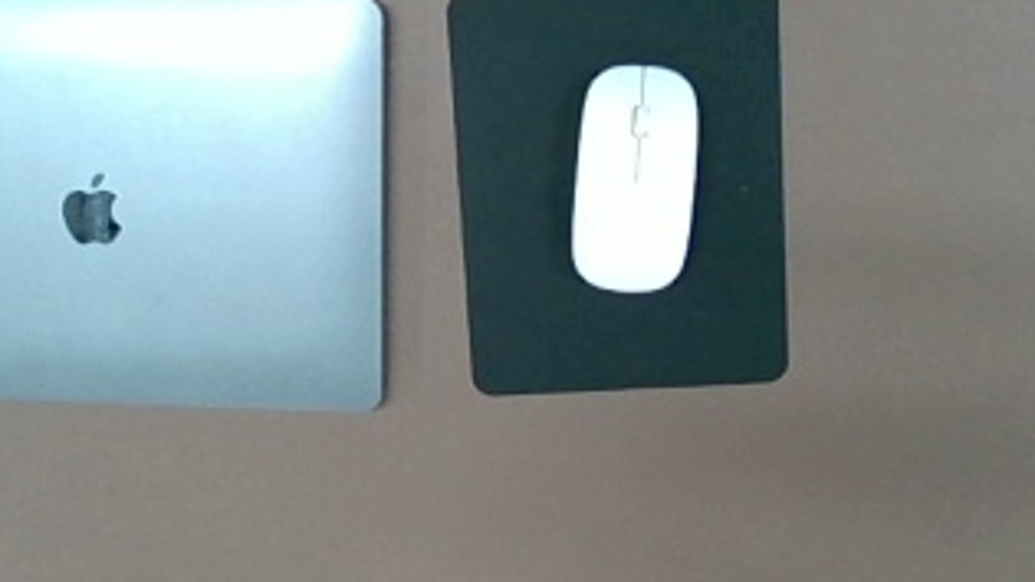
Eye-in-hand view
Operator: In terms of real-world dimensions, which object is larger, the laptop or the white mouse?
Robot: the laptop
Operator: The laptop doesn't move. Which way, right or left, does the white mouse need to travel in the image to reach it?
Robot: left
